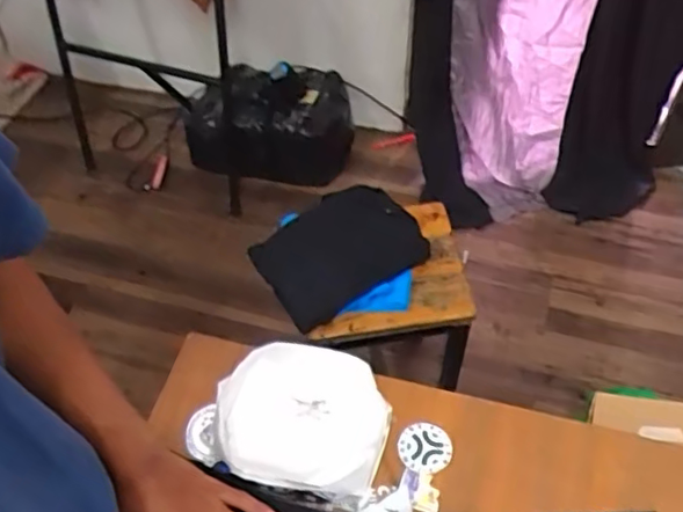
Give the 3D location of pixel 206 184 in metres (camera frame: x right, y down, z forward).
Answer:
(-0.436, -0.231, 2.163)

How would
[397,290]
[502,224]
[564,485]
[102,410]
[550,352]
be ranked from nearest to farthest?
1. [102,410]
2. [564,485]
3. [397,290]
4. [550,352]
5. [502,224]

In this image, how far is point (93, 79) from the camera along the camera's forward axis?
2.27 meters

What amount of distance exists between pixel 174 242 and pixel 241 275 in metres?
0.29

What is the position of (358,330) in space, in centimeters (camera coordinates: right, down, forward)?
(3.0, 12.9, 115.2)

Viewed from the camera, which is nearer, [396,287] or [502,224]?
[396,287]

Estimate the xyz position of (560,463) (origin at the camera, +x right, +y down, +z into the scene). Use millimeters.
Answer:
(239, 227, 727)

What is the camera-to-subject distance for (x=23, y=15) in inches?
81.78

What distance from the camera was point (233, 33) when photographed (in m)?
1.98

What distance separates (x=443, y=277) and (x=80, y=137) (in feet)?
4.94

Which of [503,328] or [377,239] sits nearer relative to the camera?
[377,239]

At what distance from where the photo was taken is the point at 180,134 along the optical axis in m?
2.18

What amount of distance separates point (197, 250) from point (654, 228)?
137.7 centimetres

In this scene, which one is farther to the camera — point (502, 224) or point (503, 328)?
point (502, 224)

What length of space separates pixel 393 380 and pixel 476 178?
1.38m

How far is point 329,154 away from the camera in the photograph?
1929mm

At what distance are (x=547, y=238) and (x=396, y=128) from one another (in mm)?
595

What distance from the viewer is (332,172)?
6.433ft

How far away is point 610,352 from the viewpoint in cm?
172.6

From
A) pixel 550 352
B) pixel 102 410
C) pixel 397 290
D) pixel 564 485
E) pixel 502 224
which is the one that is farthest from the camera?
pixel 502 224

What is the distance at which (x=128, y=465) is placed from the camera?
0.62 meters

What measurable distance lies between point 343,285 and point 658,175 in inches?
56.06

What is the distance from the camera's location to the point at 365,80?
2.04 metres
